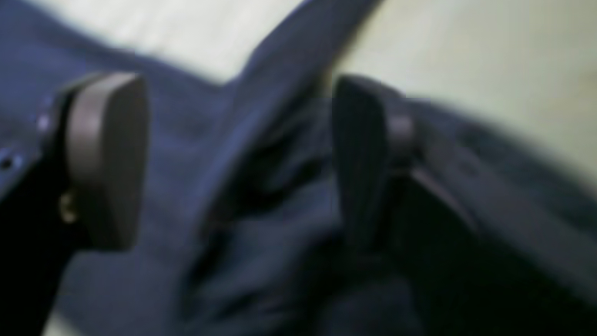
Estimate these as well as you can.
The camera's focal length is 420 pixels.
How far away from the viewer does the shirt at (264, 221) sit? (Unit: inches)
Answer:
About 9.1 inches
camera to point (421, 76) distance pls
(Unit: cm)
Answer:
About 24.6 centimeters
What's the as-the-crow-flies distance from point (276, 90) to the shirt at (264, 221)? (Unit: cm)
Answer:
About 8.0 centimeters
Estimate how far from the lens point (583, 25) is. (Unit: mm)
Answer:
About 241 millimeters
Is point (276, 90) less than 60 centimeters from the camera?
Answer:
Yes
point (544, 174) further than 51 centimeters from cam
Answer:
No
